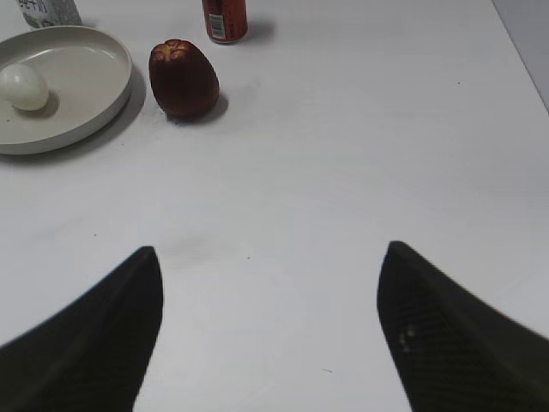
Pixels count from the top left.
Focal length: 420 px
What distance separates the plate @ column 94, row 94 from the camera in mm? Return JSON. -> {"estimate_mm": 478}
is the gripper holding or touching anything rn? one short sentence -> No, the dark fingers are open with nothing between them.
The egg @ column 23, row 87 vs pixel column 405, row 211: how much deeper into the scene is the first in mm? Return JSON. -> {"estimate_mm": 87}
Any idea how far pixel column 448, row 138 is from pixel column 459, row 158 in mm? Return JSON. -> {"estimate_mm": 25}
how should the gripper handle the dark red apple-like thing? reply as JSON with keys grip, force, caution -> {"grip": "fingers on opposite sides around the middle", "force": "gentle, just enough to stop slipping", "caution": "the surface is rounded and looks smooth, so check the hold before lifting"}
Calculate the distance from the plate @ column 94, row 94 to the egg @ column 23, row 87. [mm] Return JSON. -> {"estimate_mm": 69}
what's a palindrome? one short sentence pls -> A palindrome is a word or phrase that reads the same forwards and backwards, like "level".
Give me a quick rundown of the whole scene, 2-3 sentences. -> A white table is mostly empty, with a few objects grouped toward the far left. There's a shallow pale plate with a white egg-shaped item on it, a dark red apple-like object beside it, and two partly cut-off cylindrical items at the top edge. Two dark gripper fingers show at the bottom.
